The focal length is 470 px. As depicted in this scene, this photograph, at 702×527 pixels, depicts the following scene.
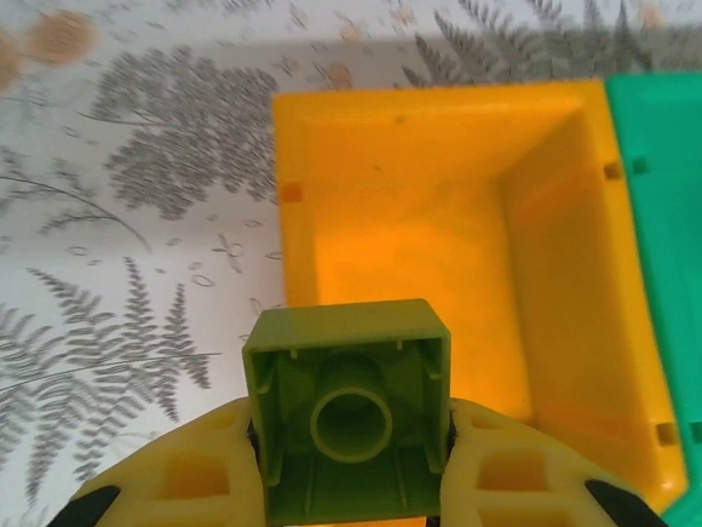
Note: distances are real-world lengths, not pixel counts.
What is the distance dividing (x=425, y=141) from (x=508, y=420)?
0.401 ft

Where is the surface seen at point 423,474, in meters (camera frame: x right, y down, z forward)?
(0.010, 0.030, 0.067)

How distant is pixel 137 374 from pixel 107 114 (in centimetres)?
12.8

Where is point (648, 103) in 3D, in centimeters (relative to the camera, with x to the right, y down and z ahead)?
(10.8, -5.8, 17.0)

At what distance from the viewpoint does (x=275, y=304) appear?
0.222 metres

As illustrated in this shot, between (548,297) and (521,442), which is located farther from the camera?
(548,297)

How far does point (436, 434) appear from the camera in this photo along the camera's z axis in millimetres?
80

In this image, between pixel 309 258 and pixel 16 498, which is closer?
pixel 309 258

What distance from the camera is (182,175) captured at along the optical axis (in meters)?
0.228

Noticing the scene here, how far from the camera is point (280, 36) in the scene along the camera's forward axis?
0.244 meters

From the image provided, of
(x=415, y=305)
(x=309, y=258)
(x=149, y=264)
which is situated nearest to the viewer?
(x=415, y=305)

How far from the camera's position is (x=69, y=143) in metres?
0.225

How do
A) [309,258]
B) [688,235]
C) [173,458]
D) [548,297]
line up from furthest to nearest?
[688,235] → [548,297] → [309,258] → [173,458]

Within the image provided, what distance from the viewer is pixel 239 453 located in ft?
0.235

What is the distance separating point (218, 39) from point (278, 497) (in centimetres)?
23.8

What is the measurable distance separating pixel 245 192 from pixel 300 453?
166 millimetres

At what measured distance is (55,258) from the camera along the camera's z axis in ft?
0.708

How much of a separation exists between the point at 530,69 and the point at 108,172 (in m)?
0.226

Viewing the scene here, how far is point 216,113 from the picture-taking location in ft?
0.769

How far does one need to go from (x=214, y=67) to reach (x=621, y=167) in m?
0.192

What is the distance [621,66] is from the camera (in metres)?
0.261

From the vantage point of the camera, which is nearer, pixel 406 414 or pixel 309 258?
pixel 406 414

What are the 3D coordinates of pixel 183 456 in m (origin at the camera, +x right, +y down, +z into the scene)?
(-0.025, 0.029, 0.071)
